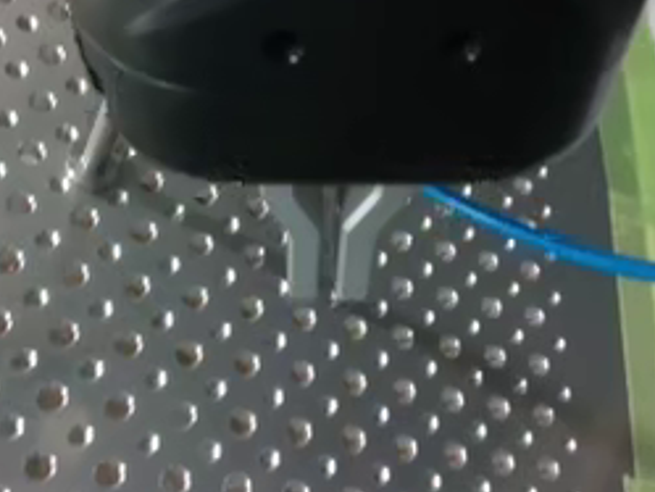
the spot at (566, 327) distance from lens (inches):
13.0
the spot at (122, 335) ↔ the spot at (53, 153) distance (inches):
2.6
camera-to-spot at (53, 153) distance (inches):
10.3
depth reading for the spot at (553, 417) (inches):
12.3
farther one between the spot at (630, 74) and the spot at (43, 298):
spot at (630, 74)
